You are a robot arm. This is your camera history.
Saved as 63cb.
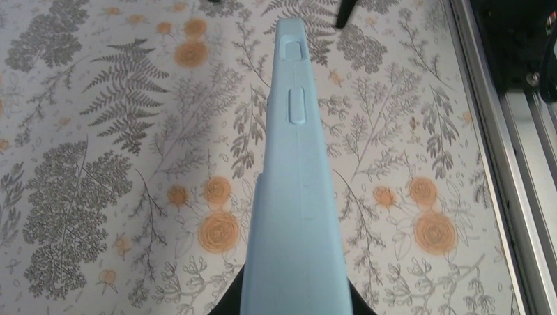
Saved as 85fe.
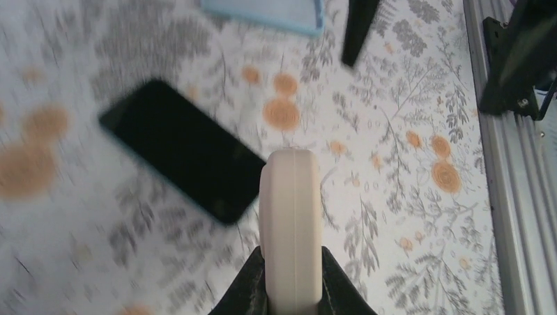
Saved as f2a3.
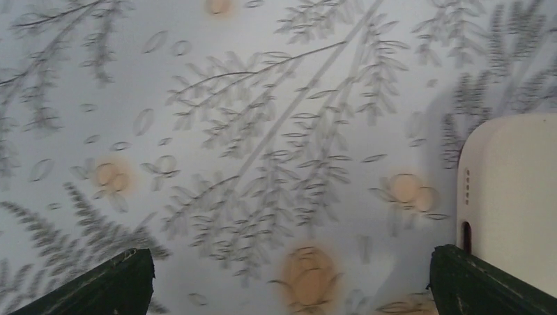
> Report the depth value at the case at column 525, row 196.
About 9.1 centimetres
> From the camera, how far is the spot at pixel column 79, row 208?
About 11.4 centimetres
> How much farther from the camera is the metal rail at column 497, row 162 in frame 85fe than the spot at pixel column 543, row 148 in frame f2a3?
28.8 centimetres
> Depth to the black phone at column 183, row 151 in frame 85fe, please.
About 26.0 centimetres
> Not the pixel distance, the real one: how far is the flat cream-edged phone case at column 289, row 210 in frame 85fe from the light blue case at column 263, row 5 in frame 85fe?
About 37.3 centimetres
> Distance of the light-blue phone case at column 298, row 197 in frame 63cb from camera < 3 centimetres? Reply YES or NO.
NO
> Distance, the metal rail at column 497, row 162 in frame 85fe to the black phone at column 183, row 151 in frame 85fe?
About 38.3 centimetres
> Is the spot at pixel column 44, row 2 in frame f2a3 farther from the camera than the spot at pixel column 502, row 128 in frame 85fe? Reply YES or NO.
NO
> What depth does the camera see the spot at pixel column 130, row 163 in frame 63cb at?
About 31.6 centimetres
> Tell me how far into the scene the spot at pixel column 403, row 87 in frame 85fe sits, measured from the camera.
About 38.8 centimetres
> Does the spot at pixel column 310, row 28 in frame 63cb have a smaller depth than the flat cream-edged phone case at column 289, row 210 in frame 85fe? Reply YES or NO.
NO
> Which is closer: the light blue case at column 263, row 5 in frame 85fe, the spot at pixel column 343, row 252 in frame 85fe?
The spot at pixel column 343, row 252 in frame 85fe
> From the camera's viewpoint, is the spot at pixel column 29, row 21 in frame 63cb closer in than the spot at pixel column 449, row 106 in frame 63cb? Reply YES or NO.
NO
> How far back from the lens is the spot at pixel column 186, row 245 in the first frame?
About 28.4 centimetres
